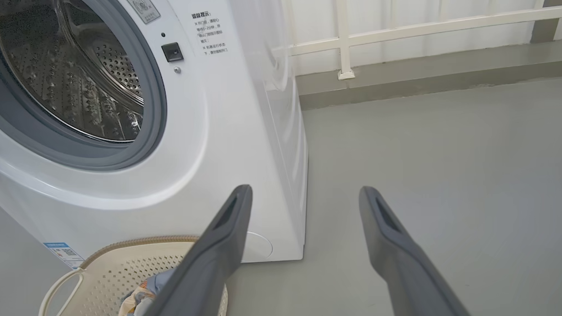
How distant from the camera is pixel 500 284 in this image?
1.474 ft

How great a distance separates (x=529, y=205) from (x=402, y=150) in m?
0.325

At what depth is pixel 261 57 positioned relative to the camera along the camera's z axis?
15.45 inches

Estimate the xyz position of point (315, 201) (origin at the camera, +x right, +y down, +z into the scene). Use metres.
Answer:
(0.089, 0.111, 0.710)

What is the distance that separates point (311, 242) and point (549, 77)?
43.25 inches

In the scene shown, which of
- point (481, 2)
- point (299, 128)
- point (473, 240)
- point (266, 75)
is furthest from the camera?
point (481, 2)

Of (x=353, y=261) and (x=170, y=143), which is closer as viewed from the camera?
(x=170, y=143)

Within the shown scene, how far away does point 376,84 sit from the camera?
105.6 cm

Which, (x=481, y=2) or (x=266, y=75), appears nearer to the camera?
(x=266, y=75)

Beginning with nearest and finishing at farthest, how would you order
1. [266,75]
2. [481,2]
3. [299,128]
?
[266,75]
[299,128]
[481,2]

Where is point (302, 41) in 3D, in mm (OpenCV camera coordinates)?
(89, -486, 1129)

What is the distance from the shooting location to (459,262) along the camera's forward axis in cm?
49.8

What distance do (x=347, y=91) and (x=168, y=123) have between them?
0.829 m

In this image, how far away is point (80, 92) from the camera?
54.4 cm

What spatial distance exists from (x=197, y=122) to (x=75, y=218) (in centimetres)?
34.8

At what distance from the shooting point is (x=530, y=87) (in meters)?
0.915

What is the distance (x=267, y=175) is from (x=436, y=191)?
454 mm

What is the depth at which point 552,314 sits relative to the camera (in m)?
0.394

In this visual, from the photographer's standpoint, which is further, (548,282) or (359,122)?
(359,122)

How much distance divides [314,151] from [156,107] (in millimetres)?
581

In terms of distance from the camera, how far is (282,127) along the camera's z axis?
48.0cm

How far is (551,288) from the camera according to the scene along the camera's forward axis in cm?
42.1

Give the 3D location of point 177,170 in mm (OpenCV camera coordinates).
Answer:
(-166, 20, 457)
